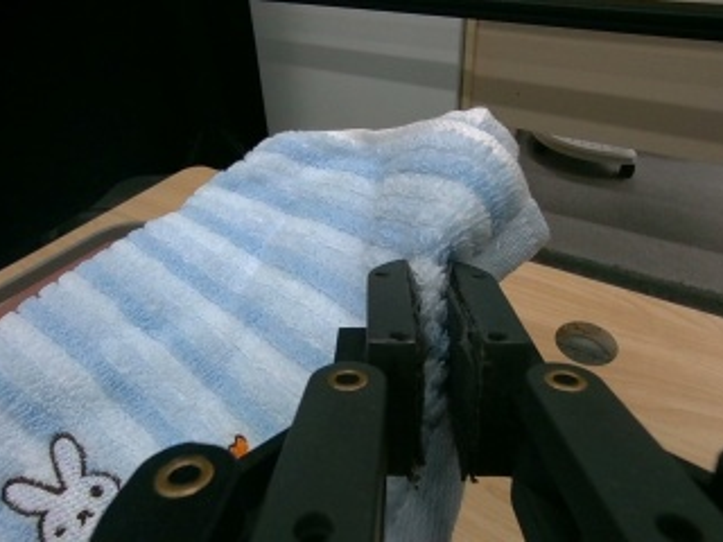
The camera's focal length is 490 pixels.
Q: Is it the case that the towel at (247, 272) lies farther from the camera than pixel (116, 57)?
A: no
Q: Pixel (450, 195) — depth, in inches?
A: 5.0 inches
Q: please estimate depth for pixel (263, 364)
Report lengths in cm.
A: 11.9 centimetres
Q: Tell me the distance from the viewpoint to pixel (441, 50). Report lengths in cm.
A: 132.3 centimetres
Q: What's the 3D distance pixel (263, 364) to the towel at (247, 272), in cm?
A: 4.4 centimetres
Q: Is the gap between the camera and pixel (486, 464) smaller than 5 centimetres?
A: no
